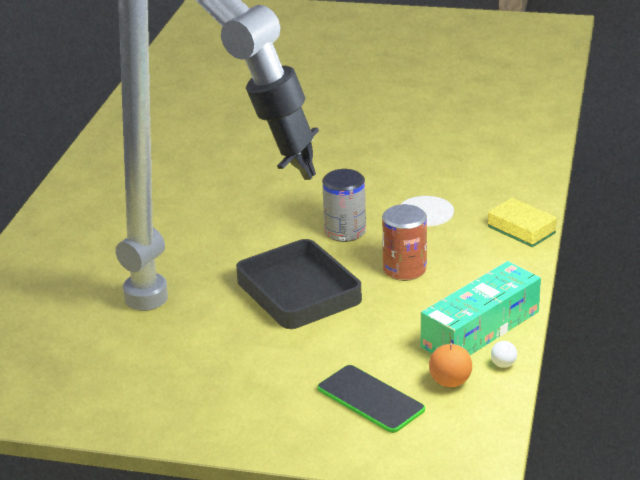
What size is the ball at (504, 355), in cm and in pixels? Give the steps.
Real span ≈ 3.9 cm
Opposite edges: (504, 341), (504, 367)
Span in pixels = 367 - 341 = 26 px
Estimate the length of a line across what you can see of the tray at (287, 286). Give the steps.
Real span ≈ 15.9 cm
Opposite edges: (254, 299), (343, 266)
Span in pixels = √((343 - 254)² + (299 - 266)²) = 95 px
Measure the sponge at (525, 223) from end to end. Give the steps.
Real span ≈ 11.3 cm
Opposite edges: (492, 209), (551, 235)
Span in pixels = √((551 - 492)² + (235 - 209)²) = 64 px
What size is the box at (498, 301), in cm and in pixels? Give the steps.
Real span ≈ 22.2 cm
Opposite edges: (421, 347), (540, 277)
Span in pixels = √((540 - 421)² + (347 - 277)²) = 138 px
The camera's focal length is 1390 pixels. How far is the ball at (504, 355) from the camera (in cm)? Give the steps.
Distance from the camera = focal length · real span / span in pixels = 1390 · 3.9 / 26 = 208.5 cm
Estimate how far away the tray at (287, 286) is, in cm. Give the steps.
Distance from the camera = focal length · real span / span in pixels = 1390 · 15.9 / 95 = 232.6 cm
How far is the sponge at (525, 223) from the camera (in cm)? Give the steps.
Distance from the camera = focal length · real span / span in pixels = 1390 · 11.3 / 64 = 245.4 cm
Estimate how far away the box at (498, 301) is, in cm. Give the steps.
Distance from the camera = focal length · real span / span in pixels = 1390 · 22.2 / 138 = 223.6 cm
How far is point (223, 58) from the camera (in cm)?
310.6
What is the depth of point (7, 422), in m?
2.05
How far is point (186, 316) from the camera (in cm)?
226.1
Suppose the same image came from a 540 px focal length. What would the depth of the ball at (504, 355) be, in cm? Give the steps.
Distance from the camera = focal length · real span / span in pixels = 540 · 3.9 / 26 = 81.0 cm
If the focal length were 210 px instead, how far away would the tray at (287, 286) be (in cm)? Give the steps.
Distance from the camera = focal length · real span / span in pixels = 210 · 15.9 / 95 = 35.1 cm
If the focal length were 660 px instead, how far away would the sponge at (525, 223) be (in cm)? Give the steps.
Distance from the camera = focal length · real span / span in pixels = 660 · 11.3 / 64 = 116.5 cm
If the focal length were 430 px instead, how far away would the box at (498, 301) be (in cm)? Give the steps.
Distance from the camera = focal length · real span / span in pixels = 430 · 22.2 / 138 = 69.2 cm
